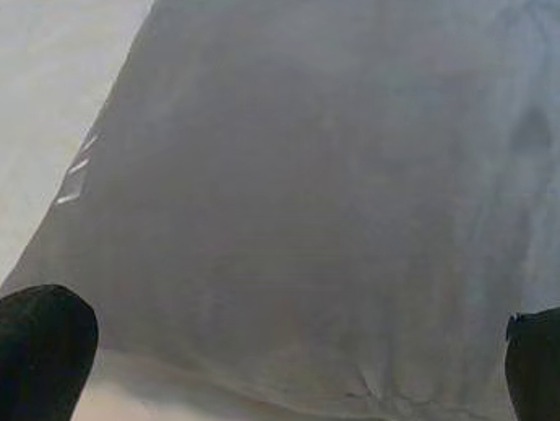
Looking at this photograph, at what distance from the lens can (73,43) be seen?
0.547 metres

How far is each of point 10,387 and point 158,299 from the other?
0.512 ft

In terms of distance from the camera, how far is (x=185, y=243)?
8.44 inches

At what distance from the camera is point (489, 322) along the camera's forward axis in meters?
0.176

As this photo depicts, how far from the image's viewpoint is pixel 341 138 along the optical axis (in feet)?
0.625

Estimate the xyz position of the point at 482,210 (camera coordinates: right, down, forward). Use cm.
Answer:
(5.2, 0.0, 17.5)

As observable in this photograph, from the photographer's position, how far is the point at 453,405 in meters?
0.190

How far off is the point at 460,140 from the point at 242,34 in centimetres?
8.3

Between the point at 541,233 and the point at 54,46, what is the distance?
480mm

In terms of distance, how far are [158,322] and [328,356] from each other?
6.4 centimetres

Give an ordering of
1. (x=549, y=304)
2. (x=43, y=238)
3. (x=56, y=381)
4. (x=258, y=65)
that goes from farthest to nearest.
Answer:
(x=43, y=238), (x=258, y=65), (x=549, y=304), (x=56, y=381)

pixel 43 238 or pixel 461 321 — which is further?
pixel 43 238

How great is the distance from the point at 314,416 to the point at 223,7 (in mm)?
162

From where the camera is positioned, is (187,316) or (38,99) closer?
(187,316)

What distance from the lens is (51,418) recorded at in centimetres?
8.0

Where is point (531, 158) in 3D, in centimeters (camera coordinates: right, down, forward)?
(6.5, -1.3, 17.7)

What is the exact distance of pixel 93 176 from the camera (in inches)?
9.63

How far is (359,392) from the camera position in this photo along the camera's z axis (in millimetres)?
204

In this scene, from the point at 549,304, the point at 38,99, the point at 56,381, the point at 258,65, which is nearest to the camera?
the point at 56,381

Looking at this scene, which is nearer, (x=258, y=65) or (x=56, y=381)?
(x=56, y=381)

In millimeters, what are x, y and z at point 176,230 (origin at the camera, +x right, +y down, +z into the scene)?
(-34, 7, 216)

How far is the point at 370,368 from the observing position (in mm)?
196

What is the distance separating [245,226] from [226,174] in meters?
0.018
